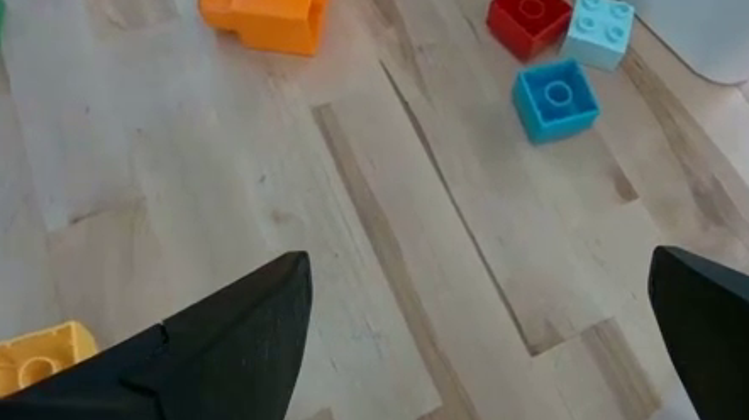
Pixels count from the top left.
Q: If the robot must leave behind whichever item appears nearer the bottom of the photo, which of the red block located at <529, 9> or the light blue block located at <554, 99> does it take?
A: the red block
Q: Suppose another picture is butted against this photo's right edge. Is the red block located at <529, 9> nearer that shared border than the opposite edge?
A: yes
